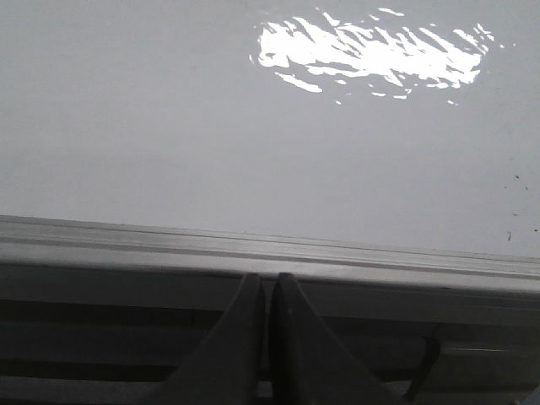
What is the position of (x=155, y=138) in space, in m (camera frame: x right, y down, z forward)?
(-0.053, -0.022, 0.192)

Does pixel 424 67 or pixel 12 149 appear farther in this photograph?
pixel 424 67

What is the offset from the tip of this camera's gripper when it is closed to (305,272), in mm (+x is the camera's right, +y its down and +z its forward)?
(16, 5, 67)

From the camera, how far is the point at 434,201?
0.20 meters

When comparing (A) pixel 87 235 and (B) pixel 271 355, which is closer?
(B) pixel 271 355

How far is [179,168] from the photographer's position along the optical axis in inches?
7.55

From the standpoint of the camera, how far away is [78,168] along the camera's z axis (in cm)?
18.7

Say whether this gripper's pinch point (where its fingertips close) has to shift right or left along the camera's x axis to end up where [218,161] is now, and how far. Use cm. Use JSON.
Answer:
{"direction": "left", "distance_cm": 2.4}

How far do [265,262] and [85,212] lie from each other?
8.2 centimetres

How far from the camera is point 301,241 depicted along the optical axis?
0.19 meters

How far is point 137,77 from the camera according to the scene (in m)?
0.20

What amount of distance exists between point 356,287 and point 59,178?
0.14 meters

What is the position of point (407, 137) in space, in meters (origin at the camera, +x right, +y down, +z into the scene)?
(0.069, -0.024, 0.208)

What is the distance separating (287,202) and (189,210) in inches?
1.79

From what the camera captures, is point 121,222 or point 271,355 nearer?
point 271,355

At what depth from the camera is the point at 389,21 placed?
0.22 meters

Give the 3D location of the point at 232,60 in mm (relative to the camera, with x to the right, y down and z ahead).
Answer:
(-19, -61, 203)

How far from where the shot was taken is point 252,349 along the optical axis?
76mm

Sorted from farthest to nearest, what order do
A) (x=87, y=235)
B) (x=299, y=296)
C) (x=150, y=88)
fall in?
(x=150, y=88)
(x=87, y=235)
(x=299, y=296)

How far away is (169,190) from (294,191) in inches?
2.29

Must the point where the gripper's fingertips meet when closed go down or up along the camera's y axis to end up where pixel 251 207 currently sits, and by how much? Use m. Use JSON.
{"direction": "up", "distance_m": 0.023}

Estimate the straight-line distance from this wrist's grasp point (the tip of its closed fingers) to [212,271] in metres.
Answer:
0.06

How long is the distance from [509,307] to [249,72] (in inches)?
6.58

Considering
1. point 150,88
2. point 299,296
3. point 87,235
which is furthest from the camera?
point 150,88

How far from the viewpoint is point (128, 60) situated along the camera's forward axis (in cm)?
19.6

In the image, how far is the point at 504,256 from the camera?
20.7 cm

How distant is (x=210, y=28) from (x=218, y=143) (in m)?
0.06
